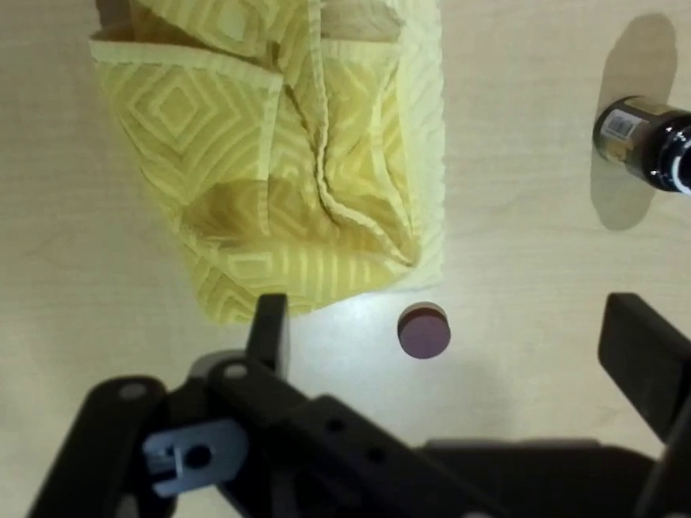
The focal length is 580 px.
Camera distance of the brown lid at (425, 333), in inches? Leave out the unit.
17.5
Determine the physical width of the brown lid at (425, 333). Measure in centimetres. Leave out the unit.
4.0
